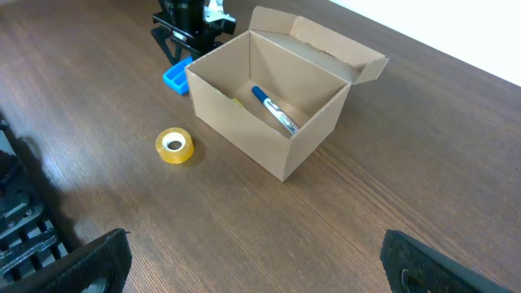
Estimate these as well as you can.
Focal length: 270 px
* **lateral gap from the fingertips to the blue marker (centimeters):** right: 5
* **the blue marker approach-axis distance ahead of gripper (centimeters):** 34
